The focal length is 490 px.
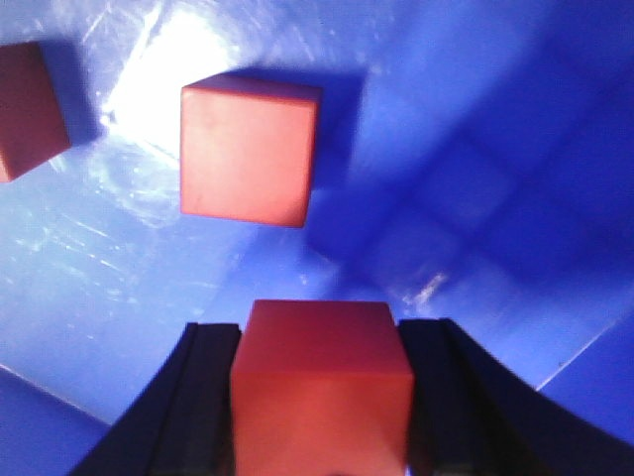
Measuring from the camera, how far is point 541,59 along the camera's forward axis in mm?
145

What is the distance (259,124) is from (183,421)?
7.0 centimetres

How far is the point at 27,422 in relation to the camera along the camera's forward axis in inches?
7.34

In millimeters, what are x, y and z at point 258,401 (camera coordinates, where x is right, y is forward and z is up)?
(-11, 91, -33)

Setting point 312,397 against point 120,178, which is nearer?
point 312,397

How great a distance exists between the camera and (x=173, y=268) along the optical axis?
176 mm

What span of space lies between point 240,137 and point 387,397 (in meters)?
0.070

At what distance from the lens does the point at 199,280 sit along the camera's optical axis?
0.177 m

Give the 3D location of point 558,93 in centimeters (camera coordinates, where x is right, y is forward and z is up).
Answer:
(7.2, 14.9, 3.9)

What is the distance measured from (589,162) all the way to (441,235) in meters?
0.051

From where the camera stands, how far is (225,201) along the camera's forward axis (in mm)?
129

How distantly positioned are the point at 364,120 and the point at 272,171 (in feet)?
0.140

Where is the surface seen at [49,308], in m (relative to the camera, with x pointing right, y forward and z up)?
(-0.100, 0.184, -0.032)

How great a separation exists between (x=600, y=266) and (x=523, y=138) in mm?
55

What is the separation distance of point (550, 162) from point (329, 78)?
7.5 cm

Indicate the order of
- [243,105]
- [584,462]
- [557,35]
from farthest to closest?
[557,35] > [243,105] > [584,462]

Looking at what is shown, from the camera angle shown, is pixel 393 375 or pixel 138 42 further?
pixel 138 42

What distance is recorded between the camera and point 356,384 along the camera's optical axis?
90 mm

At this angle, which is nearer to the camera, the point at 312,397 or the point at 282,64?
the point at 312,397

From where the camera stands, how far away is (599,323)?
17.8 cm

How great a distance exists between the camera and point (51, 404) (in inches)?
7.74

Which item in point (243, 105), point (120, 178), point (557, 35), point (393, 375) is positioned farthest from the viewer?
point (120, 178)

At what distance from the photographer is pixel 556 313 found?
0.581 ft
